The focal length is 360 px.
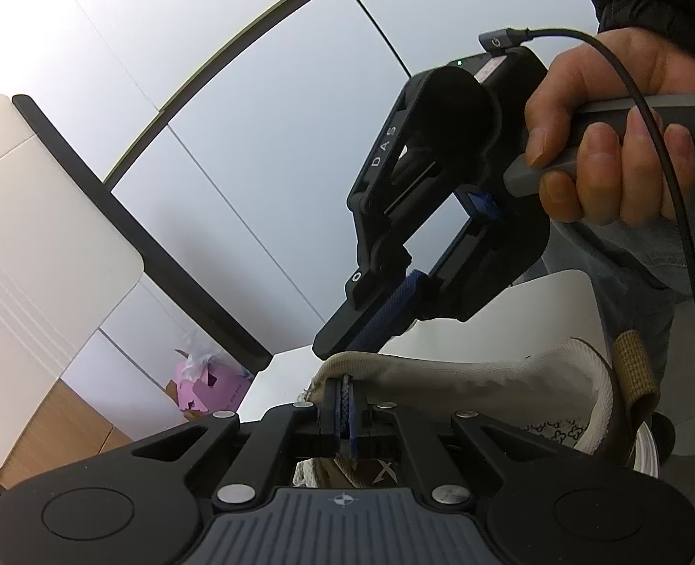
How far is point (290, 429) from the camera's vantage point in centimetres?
8.7

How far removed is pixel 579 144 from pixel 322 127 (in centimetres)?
40.9

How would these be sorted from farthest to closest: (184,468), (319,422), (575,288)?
(575,288) → (319,422) → (184,468)

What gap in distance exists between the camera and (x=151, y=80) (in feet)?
1.521

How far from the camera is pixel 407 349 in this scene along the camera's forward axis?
1.010 ft

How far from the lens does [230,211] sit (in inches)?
23.59

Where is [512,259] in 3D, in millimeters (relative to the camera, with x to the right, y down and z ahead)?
(92, -13, 188)

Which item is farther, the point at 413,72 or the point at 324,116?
the point at 324,116

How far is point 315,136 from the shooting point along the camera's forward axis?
491 millimetres

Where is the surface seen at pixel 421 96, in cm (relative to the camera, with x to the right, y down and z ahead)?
(3.2, -8.1, 14.2)

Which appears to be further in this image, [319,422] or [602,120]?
[602,120]

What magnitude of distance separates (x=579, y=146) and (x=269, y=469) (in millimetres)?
159

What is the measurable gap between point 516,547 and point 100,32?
0.752 m

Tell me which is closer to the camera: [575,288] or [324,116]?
[575,288]

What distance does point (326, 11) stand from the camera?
1.228 ft

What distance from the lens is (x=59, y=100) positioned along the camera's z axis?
0.492m

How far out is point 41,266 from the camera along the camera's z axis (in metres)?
0.270

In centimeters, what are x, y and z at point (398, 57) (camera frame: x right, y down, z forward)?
(6.5, -28.8, 40.0)

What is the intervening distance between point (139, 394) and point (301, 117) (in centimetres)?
99.1

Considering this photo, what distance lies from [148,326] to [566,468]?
990mm

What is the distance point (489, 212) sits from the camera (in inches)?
6.83

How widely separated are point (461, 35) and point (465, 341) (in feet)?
1.180

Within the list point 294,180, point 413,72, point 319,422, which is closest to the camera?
point 319,422
